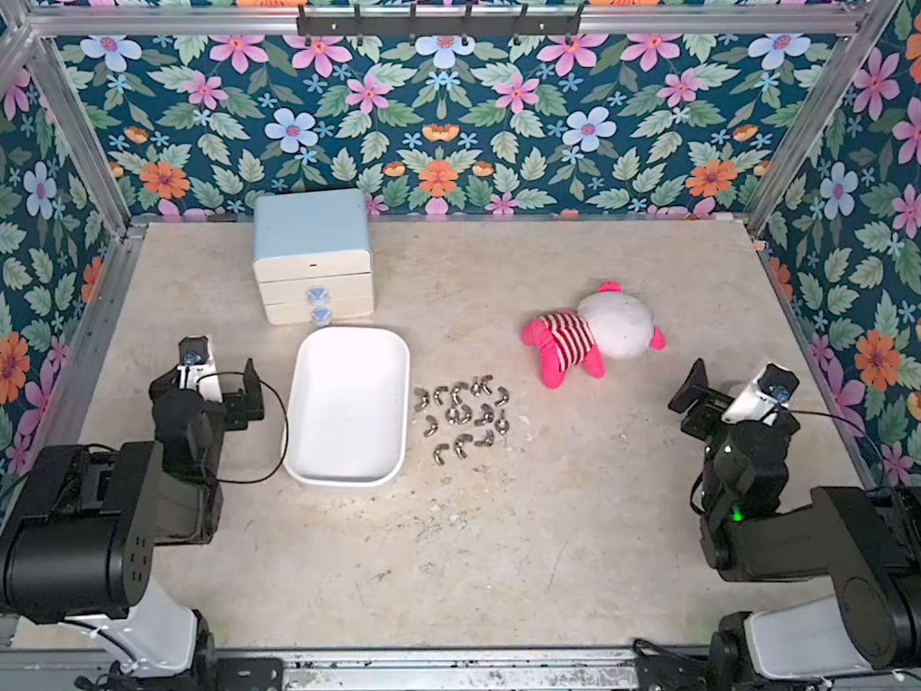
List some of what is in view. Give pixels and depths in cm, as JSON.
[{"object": "black hook rail", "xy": [357, 24], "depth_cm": 95.5}, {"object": "pale blue drawer box", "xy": [312, 257], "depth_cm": 99.1}]
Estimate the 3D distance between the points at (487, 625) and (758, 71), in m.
0.897
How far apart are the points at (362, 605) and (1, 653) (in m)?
0.436
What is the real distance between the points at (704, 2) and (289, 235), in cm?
68.7
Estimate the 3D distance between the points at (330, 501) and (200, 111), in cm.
65.2
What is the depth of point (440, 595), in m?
0.824
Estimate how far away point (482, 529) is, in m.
0.876
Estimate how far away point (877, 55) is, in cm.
95.8
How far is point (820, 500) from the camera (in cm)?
51.6
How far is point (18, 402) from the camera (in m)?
0.977
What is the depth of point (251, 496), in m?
0.917
